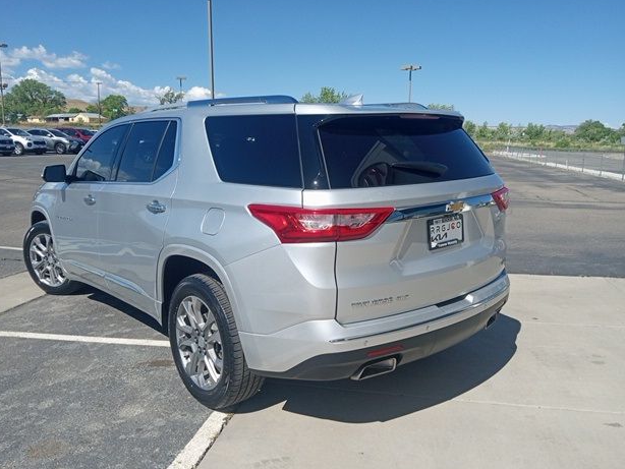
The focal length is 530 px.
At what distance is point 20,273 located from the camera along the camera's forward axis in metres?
6.45

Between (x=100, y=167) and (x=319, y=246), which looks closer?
(x=319, y=246)

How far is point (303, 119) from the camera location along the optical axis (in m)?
2.84

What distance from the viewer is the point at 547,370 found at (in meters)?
3.86

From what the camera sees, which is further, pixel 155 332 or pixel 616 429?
pixel 155 332

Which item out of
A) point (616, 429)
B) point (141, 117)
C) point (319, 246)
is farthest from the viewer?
point (141, 117)

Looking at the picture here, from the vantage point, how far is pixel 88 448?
116 inches

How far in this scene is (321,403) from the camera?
3429 mm

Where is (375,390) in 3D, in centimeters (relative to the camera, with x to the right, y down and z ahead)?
(42, 105, 359)

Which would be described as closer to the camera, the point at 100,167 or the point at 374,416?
the point at 374,416

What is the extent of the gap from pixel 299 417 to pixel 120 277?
1842 millimetres

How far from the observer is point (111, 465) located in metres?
2.79

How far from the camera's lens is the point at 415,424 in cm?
316

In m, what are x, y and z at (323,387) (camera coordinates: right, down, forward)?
(0.07, 1.05, 3.66)

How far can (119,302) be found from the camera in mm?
5357

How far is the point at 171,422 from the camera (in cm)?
320

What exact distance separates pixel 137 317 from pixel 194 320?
1.81 metres

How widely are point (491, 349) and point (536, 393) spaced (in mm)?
709

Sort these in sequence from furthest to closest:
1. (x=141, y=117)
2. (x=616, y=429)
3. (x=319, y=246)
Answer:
(x=141, y=117)
(x=616, y=429)
(x=319, y=246)

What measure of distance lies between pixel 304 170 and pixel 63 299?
385cm

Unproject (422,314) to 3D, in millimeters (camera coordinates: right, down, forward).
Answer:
(601, 437, 2894)

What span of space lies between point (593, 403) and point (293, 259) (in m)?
2.26

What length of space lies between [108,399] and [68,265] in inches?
74.8
